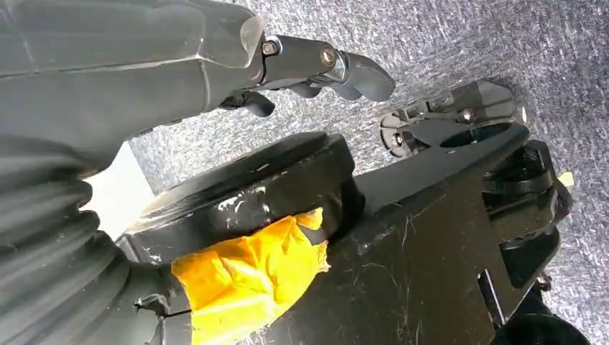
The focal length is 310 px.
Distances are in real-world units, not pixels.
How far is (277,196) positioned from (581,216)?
0.606m

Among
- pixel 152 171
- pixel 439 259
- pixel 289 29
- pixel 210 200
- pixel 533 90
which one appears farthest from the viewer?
pixel 152 171

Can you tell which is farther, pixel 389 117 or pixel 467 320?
pixel 389 117

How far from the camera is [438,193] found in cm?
14.1

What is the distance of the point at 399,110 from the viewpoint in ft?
1.882

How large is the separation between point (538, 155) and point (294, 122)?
56.8 centimetres

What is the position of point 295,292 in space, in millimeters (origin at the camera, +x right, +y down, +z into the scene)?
(-5, 36, 97)

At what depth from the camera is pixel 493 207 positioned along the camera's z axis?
17.8 cm

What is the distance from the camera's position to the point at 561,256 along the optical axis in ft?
1.796

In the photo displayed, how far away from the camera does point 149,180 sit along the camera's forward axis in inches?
44.33

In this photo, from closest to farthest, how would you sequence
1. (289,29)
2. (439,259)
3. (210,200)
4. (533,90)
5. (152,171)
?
(210,200)
(439,259)
(533,90)
(289,29)
(152,171)

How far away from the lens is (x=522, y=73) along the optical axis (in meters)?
0.468

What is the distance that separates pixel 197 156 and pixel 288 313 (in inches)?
35.39

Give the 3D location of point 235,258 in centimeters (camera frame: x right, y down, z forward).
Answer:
(-2.2, 2.3, 9.0)

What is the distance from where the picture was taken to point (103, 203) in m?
0.954

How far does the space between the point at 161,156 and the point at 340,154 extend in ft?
3.402

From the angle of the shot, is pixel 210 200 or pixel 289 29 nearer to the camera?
pixel 210 200

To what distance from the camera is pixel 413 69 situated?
54.3 cm

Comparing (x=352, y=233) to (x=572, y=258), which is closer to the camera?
(x=352, y=233)

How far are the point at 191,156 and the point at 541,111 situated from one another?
867 millimetres

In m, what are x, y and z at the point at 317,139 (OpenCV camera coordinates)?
(0.002, -0.017, 0.136)

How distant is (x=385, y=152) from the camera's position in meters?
0.632

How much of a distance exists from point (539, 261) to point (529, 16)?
0.419 meters
